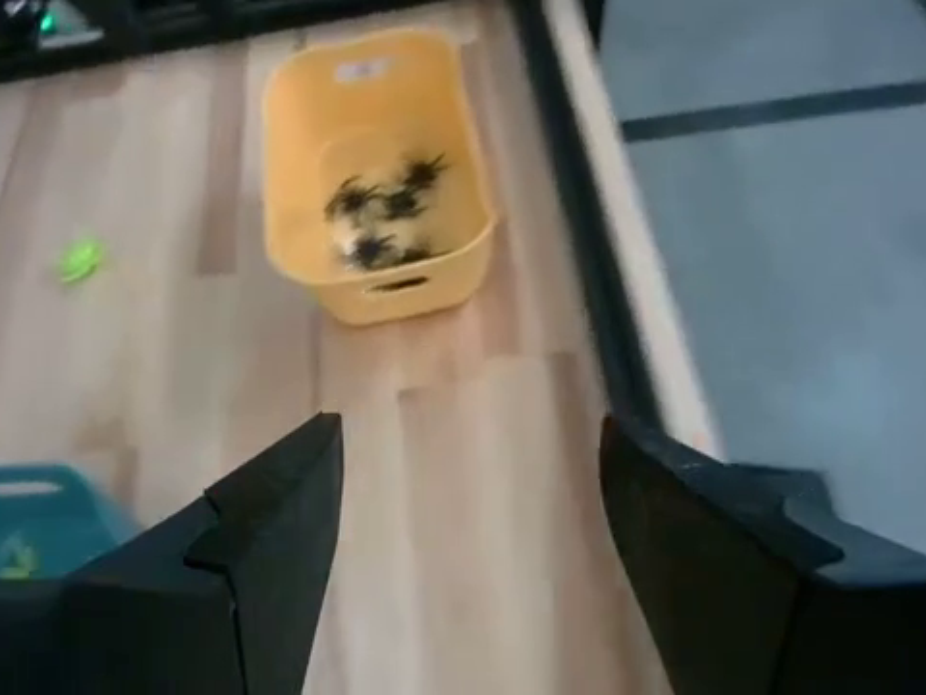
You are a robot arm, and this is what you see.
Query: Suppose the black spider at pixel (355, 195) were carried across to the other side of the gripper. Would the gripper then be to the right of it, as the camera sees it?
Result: No
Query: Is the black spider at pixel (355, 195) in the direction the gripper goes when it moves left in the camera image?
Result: Yes
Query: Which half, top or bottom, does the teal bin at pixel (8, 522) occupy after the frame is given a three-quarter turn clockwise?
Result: Bottom
